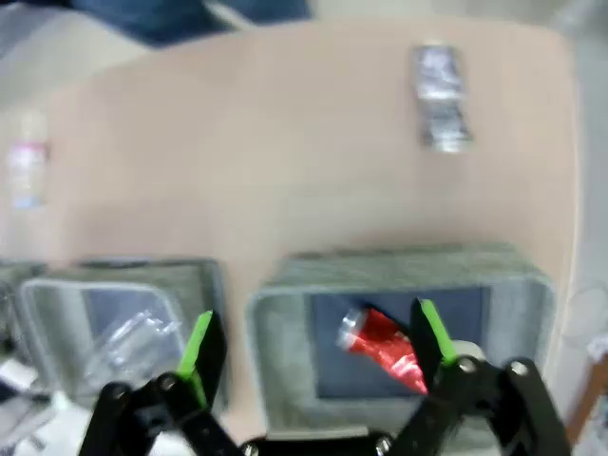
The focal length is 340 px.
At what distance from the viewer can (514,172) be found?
336mm

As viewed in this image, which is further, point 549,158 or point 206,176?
point 206,176

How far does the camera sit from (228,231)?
0.417 meters

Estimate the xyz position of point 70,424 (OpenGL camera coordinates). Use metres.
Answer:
(-0.577, -0.468, -0.625)

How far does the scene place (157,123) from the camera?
42.6 centimetres

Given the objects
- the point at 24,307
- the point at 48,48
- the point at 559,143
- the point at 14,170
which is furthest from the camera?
the point at 48,48

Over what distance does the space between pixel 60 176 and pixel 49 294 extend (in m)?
0.200

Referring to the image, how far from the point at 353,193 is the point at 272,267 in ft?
0.424

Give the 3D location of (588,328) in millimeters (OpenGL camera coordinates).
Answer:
(383, -125, -341)

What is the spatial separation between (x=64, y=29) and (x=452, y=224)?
241.6cm

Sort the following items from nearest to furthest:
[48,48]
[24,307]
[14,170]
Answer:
[24,307] < [14,170] < [48,48]

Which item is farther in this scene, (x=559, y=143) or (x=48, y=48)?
(x=48, y=48)

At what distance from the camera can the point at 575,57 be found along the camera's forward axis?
0.963ft

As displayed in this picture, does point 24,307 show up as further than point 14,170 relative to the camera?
No

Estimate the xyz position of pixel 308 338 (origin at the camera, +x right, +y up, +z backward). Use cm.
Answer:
(0.5, -12.2, -39.7)

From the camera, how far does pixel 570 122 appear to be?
309 millimetres

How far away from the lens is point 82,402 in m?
0.423

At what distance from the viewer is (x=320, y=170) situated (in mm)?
385

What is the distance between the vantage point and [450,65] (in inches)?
11.66

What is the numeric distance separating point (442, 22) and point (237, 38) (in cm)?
25.6

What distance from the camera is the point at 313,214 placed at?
39.2 centimetres

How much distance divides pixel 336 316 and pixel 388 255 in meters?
0.094
